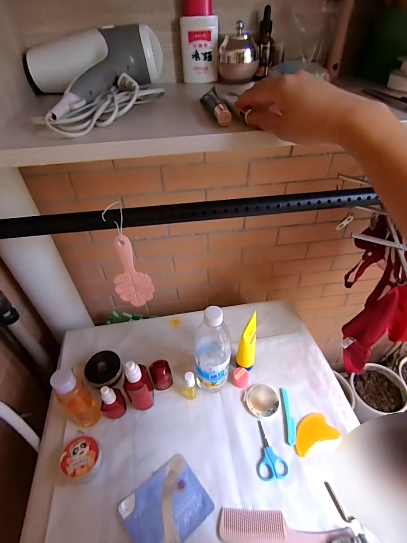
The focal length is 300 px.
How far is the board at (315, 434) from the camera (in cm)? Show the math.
Edge pixels: (295, 451), (338, 429)
Actual size parallel to the image plane ≈ 8.9 cm
Size in the image = √((338 − 295)² + (451 − 429)²) = 48 px
Distance from the camera = focal length × actual size / size in the image = 300 × 8.9 / 48 = 55.6 cm
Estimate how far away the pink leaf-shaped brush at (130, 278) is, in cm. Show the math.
Edge pixels: (115, 238), (150, 300)
Actual size parallel to the image plane ≈ 13.5 cm
Size in the image = √((150 − 115)² + (300 − 238)²) = 71 px
Distance from the camera = focal length × actual size / size in the image = 300 × 13.5 / 71 = 57.0 cm
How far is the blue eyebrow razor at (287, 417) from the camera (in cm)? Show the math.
Edge pixels: (285, 389), (291, 446)
Actual size parallel to the image plane ≈ 11.3 cm
Size in the image = √((291 − 285)² + (446 − 389)²) = 57 px
Distance from the camera = focal length × actual size / size in the image = 300 × 11.3 / 57 = 59.5 cm
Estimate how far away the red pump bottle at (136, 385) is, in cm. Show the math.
Edge pixels: (129, 361), (145, 410)
Actual size parallel to the image plane ≈ 9.6 cm
Size in the image = √((145 − 129)² + (410 − 361)²) = 52 px
Distance from the camera = focal length × actual size / size in the image = 300 × 9.6 / 52 = 55.4 cm
